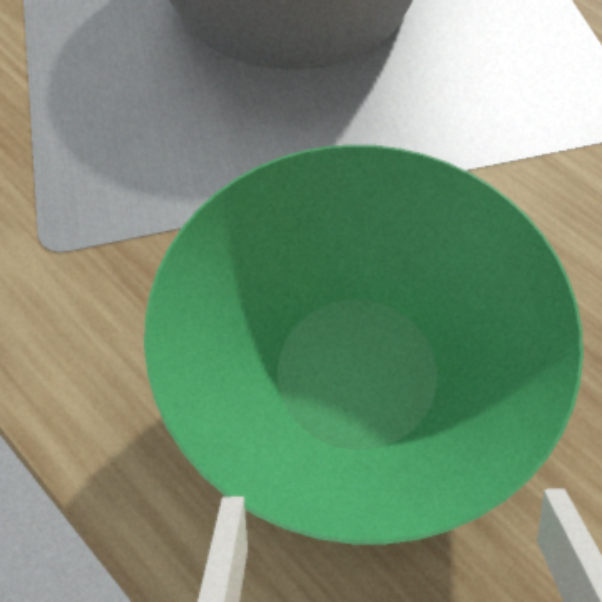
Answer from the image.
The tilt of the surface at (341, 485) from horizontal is 53 degrees.
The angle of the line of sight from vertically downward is 27 degrees.
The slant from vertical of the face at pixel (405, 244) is 37 degrees.
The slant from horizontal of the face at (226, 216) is 60 degrees.
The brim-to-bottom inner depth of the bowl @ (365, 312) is 1.9 inches.
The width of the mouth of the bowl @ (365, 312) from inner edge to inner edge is 5.0 inches.
